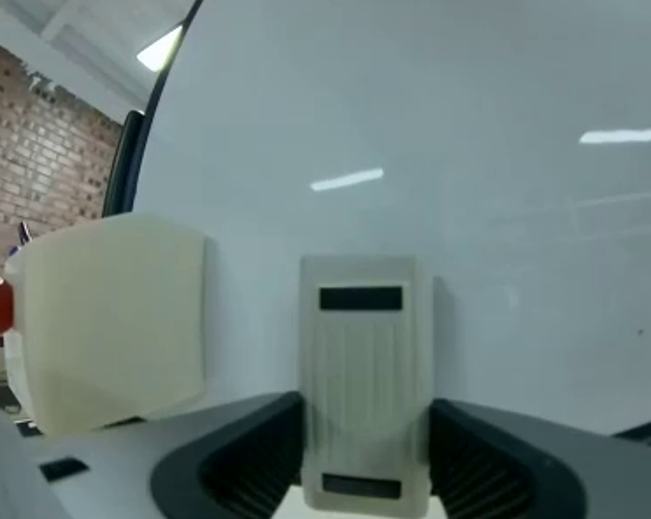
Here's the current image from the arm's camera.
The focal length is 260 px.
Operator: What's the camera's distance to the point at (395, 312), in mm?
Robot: That's 84 millimetres.
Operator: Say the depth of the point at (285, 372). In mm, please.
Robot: Looks like 135 millimetres.
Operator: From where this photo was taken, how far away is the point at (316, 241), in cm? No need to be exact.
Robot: 14 centimetres or so.
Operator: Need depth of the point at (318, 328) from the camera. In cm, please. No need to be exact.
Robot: Estimated at 9 centimetres.
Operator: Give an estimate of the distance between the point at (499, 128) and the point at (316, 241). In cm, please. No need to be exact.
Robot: 11 centimetres
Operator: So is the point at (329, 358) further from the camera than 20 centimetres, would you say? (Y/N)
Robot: N
